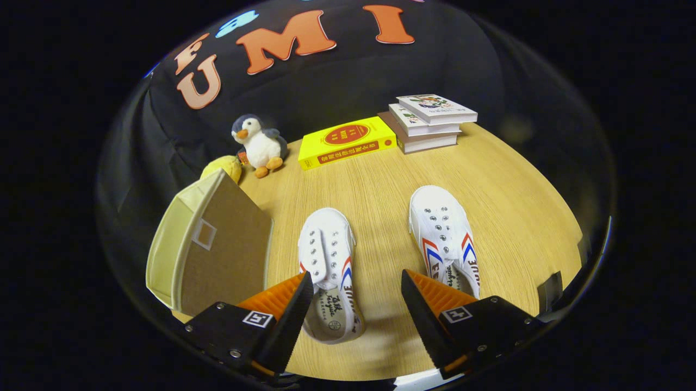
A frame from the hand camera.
Tell me the distance between the camera and the spot at pixel (x=447, y=298). I need it in centimetres. Number only.

8.6

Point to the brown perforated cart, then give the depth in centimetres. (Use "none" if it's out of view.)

none

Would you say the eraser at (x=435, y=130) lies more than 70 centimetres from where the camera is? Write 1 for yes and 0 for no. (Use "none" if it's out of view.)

none

How far is the wooden table at (x=381, y=184) from where the picture was taken (centimetres)? Number only. (Use "none" if it's out of view.)

35.9

